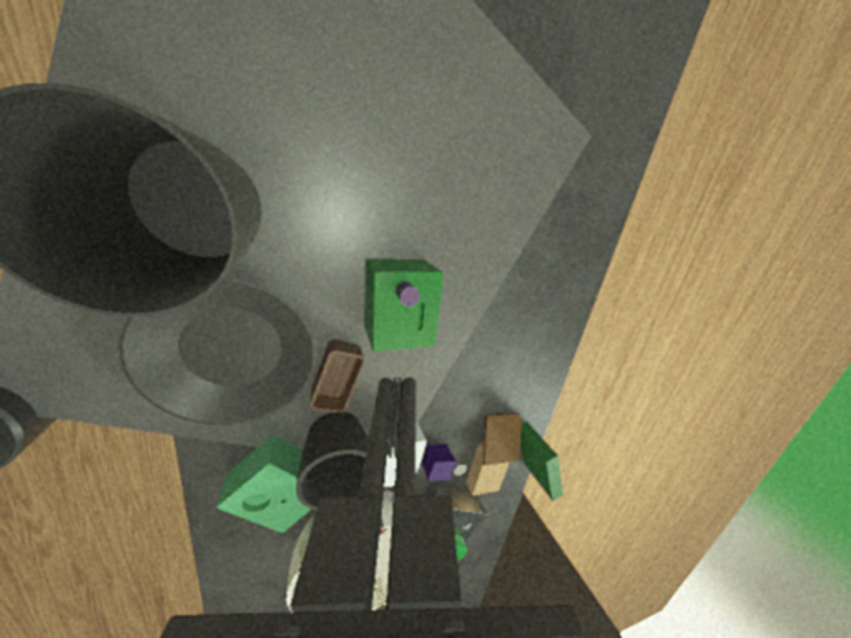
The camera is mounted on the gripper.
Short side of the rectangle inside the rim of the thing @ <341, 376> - 34 millimeters
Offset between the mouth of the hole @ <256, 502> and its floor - 9 millimeters
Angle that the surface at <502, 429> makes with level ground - 23°
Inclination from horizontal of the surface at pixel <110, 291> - 90°
